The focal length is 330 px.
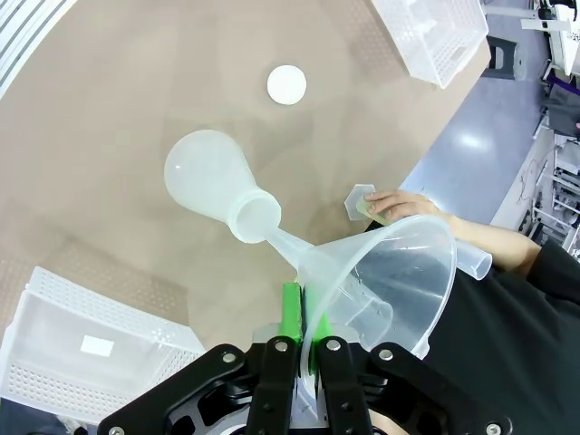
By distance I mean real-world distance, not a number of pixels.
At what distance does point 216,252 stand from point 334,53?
340 millimetres

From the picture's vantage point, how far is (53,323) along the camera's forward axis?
36.3 centimetres

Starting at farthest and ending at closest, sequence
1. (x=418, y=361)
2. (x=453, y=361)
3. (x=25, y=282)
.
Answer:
1. (x=453, y=361)
2. (x=25, y=282)
3. (x=418, y=361)

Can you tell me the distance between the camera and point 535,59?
2420mm

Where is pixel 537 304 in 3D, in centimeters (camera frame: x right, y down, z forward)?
(38.9, 12.8, 40.3)

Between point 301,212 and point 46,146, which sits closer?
point 46,146

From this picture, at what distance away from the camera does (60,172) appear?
30.8 cm

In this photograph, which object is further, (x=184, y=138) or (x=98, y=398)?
(x=98, y=398)

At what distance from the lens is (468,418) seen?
2.62 inches

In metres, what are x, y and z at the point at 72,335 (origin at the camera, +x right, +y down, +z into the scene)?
(-0.325, 0.166, 0.386)

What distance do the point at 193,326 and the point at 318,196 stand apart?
0.967 feet

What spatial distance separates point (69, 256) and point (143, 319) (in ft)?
0.453

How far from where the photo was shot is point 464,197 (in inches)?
101.00

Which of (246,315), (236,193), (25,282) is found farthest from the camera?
(246,315)

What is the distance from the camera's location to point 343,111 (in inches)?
18.94

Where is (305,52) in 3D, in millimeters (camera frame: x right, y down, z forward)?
(19, -235, 408)

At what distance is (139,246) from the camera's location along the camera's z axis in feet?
1.309

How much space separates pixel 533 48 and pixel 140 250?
376.0cm

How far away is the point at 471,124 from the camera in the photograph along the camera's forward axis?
2.185 meters

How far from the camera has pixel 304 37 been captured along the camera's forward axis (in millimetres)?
398

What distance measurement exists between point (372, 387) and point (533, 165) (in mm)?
4659

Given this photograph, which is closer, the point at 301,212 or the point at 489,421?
the point at 489,421

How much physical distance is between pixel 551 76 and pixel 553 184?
265.0cm
